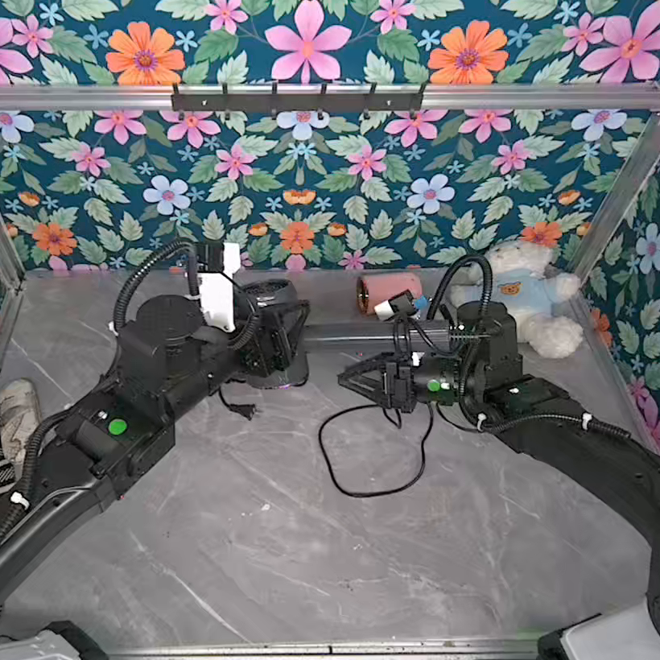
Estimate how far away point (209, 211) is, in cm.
115.7
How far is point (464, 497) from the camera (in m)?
0.924
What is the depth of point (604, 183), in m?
1.097
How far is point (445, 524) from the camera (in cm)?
89.3
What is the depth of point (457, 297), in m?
1.138
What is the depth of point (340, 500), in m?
0.920
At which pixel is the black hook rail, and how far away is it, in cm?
(275, 101), 93.4 cm
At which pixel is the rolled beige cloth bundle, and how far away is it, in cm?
(18, 403), 99.1 cm
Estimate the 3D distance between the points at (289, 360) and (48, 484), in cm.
25.8
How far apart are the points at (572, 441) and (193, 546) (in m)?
0.553
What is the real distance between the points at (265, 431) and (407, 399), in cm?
34.0
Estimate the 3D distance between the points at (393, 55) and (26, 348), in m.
0.823
